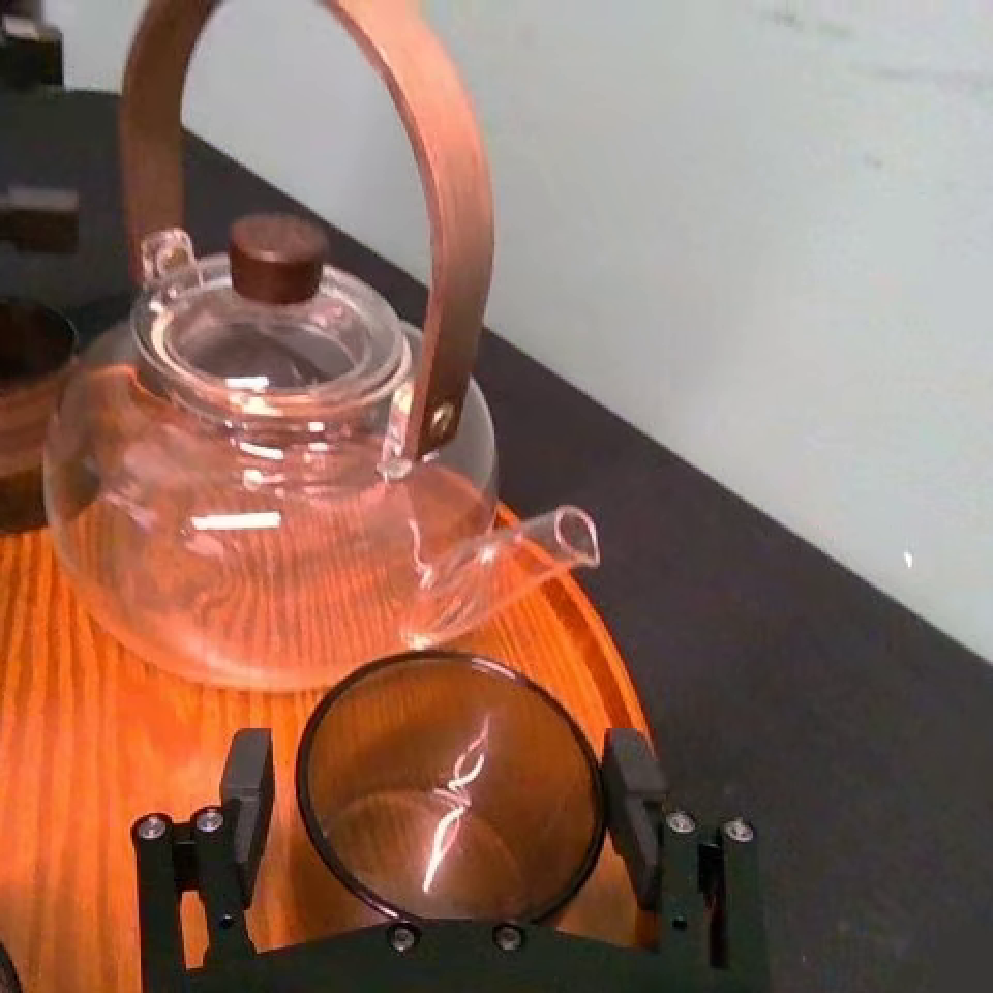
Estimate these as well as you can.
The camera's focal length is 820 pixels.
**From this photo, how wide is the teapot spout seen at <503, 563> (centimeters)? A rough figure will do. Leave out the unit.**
2

